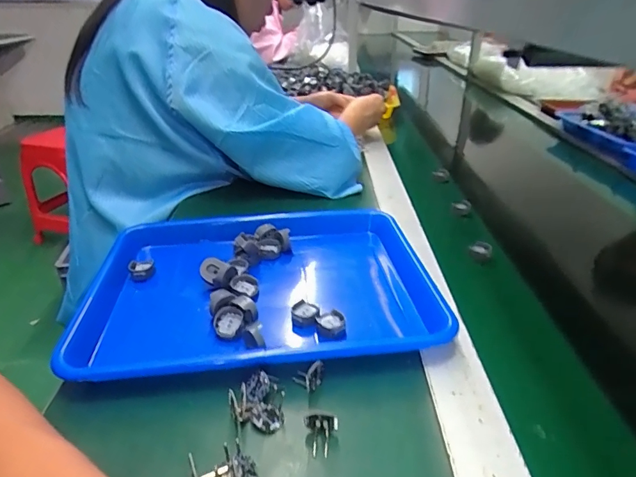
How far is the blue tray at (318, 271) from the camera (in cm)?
45.7
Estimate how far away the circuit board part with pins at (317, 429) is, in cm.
30.2
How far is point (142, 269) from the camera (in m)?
0.467
